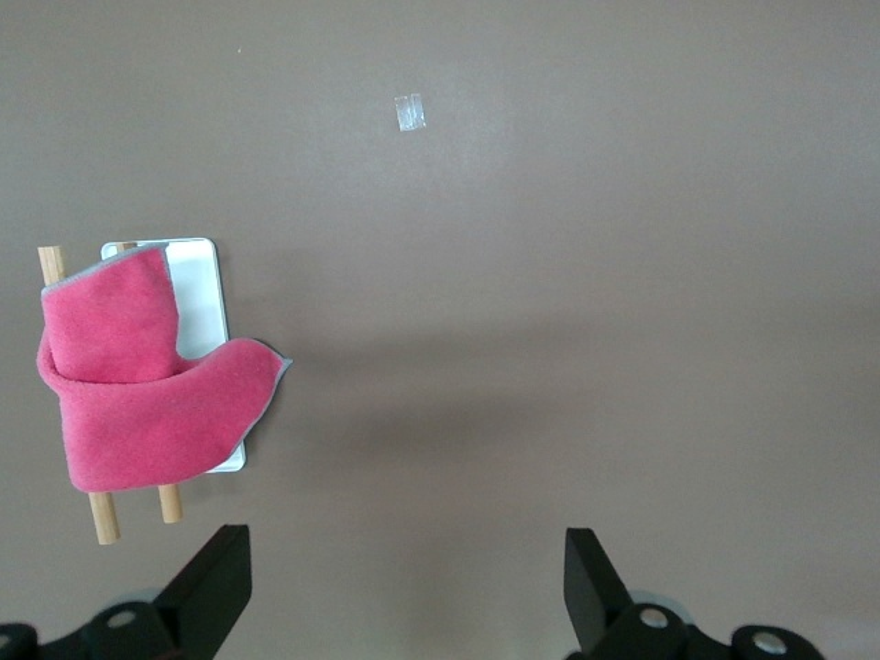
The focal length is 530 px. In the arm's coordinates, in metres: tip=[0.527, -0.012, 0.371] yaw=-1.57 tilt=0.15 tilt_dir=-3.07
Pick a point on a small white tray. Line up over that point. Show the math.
Small white tray: pixel (202, 330)
Going straight down, the gripper lands at: (429, 308)
Offset right in the image: about -0.228 m
Offset up in the image: about -0.016 m
Image right, in the arm's axes = (cos(yaw), sin(yaw)) = (cos(-1.57), sin(-1.57)) = (0.001, -1.000)
Image up, in the arm's axes = (-sin(yaw), cos(yaw)) = (1.000, 0.001)
Move = offset right * image right + offset up * image up = -0.228 * (0.001, -1.000) + (-0.016) * (1.000, 0.001) = (-0.016, 0.228) m
Target = tip + move = (0.527, -0.012) + (-0.016, 0.228) = (0.511, 0.216) m
Length of the move = sqrt((-0.016)^2 + 0.228^2) = 0.229 m
Lined up already (within 0.02 m)? 0.229 >= 0.02, so no
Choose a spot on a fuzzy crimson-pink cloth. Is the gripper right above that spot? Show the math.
Fuzzy crimson-pink cloth: pixel (151, 418)
Going straight down, the gripper lands at: (429, 308)
Offset right in the image: about -0.225 m
Offset up in the image: about -0.062 m
Image right, in the arm's axes = (cos(yaw), sin(yaw)) = (cos(-1.57), sin(-1.57)) = (0.001, -1.000)
Image up, in the arm's axes = (-sin(yaw), cos(yaw)) = (1.000, 0.001)
Move = offset right * image right + offset up * image up = -0.225 * (0.001, -1.000) + (-0.062) * (1.000, 0.001) = (-0.062, 0.225) m
Target = tip + move = (0.527, -0.012) + (-0.062, 0.225) = (0.465, 0.213) m
Length of the move = sqrt((-0.062)^2 + 0.225^2) = 0.233 m
Lined up (within 0.02 m)? 0.233 >= 0.02, so no
